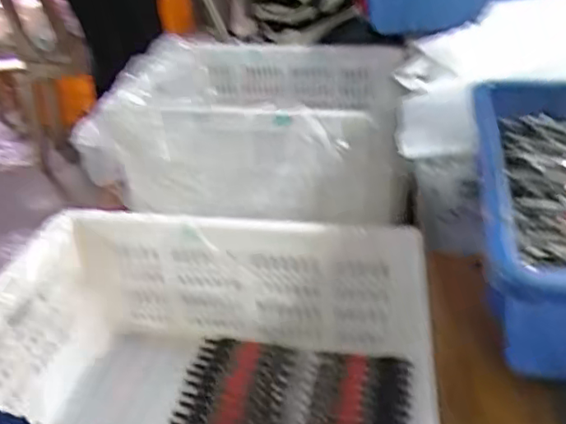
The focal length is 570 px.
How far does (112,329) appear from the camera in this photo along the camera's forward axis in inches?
32.89

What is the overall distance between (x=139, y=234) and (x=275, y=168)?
284mm

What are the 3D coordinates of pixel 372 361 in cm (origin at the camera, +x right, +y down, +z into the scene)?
(11.3, 18.9, 72.1)

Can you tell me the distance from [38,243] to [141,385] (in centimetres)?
21.6

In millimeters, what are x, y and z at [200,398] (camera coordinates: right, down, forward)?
(-101, 227, 698)

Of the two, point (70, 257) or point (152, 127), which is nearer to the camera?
point (70, 257)

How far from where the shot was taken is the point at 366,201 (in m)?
0.91

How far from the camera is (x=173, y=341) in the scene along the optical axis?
81.8 centimetres

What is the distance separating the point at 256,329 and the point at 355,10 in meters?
0.79

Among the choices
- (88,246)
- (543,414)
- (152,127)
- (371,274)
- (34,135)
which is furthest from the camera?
(34,135)

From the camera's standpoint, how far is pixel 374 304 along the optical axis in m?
0.71

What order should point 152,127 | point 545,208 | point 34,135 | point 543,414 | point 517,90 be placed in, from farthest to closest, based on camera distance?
point 34,135
point 152,127
point 517,90
point 545,208
point 543,414

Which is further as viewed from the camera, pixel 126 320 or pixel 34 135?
pixel 34 135

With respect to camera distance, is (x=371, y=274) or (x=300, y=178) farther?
(x=300, y=178)

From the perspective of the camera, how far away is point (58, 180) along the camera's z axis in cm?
215.7

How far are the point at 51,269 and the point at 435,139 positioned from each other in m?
0.47

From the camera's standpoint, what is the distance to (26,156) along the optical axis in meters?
2.24

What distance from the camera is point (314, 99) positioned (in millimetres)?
1112

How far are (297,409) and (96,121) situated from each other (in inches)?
22.19

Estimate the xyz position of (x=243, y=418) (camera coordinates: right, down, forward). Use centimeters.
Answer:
(-4.7, 24.2, 66.9)

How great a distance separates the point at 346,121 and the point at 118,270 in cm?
38.6

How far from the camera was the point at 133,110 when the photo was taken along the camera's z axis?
90.5 centimetres

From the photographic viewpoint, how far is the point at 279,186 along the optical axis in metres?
0.94
